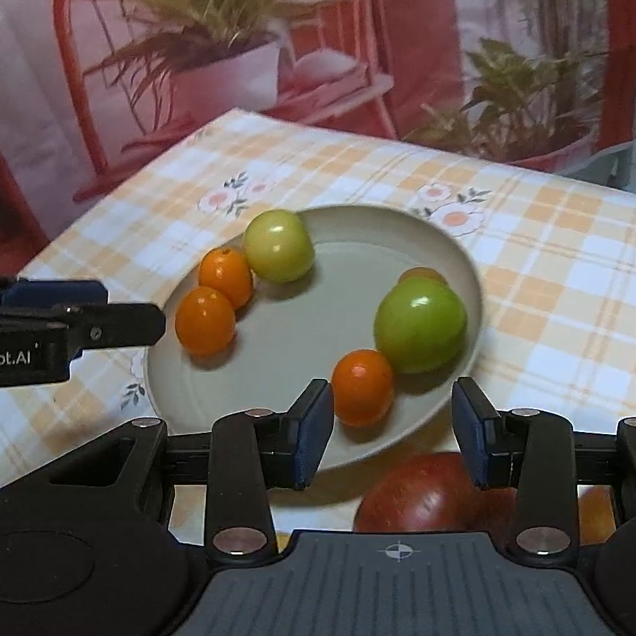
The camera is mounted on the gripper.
[request] Ranking the beige plate and the green apple at (422, 317) by distance from the camera, which comes out farther?
[reply] the beige plate
[request] Check whether the width of the green apple at (422, 317) is under 0.08 metres. Write 1 for yes and 0 for no.
[reply] 1
[request] What's the z-distance of the orange at (360, 377) from the camera? Use m.
[reply] approximately 0.232 metres
